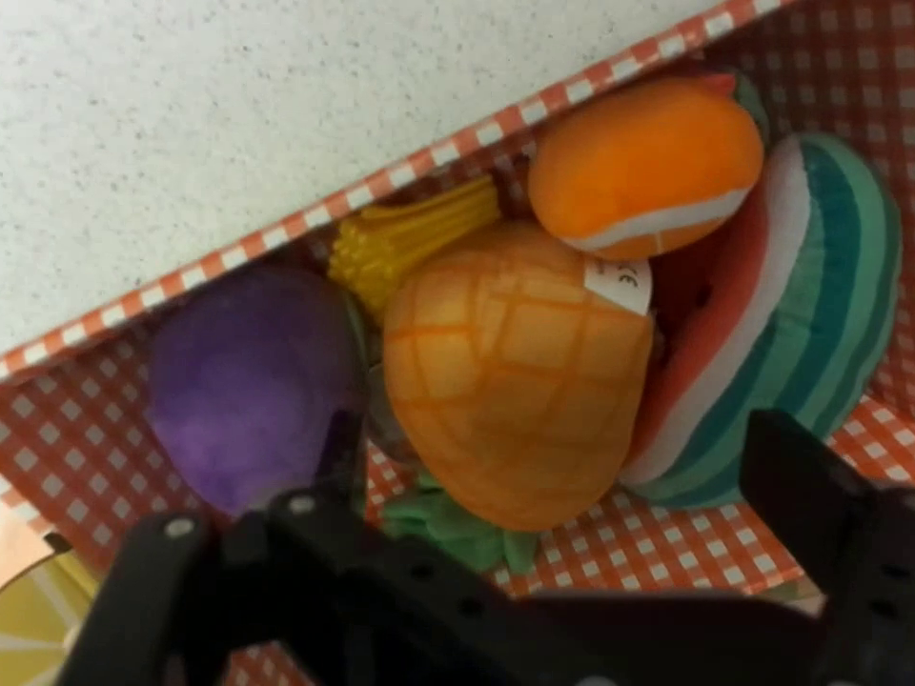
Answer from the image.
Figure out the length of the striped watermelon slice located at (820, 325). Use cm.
About 11cm
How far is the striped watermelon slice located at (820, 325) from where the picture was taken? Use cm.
About 18cm
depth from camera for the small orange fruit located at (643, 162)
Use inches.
About 7in
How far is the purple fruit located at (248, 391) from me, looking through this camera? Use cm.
About 21cm
